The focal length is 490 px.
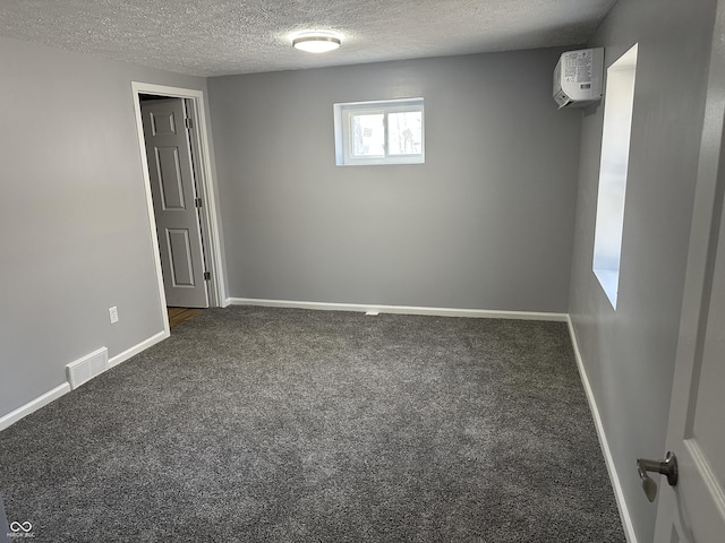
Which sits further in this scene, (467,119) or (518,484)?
(467,119)

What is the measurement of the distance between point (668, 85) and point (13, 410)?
3.69 meters

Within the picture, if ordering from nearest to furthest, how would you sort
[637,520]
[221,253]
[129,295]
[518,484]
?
1. [637,520]
2. [518,484]
3. [129,295]
4. [221,253]

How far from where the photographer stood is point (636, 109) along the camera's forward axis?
2008mm

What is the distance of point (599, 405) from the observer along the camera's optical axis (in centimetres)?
265

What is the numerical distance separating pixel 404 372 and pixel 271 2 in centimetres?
243

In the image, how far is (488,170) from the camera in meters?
4.20

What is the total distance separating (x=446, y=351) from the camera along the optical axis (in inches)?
149

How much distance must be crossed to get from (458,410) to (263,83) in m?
3.43

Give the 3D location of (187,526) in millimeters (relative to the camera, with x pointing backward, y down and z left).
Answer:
(-2062, 1082, 741)

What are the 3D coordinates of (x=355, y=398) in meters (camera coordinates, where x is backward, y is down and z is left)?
(-3.12, 0.82, 0.05)

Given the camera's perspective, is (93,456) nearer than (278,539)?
No

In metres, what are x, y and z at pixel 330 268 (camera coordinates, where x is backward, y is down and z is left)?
(-4.84, -0.03, 0.32)

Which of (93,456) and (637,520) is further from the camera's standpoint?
(93,456)

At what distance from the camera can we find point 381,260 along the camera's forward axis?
4.67 metres

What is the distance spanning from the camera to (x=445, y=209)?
4.38 m

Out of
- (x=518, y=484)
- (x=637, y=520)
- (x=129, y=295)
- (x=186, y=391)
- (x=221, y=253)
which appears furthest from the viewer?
(x=221, y=253)

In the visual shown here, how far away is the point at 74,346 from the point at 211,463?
1585 millimetres

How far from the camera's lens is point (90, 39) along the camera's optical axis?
9.82 feet

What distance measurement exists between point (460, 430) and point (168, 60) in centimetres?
340

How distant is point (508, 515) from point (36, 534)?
6.48ft

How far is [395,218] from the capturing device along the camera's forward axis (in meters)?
4.52

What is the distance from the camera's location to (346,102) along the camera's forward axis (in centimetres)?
443
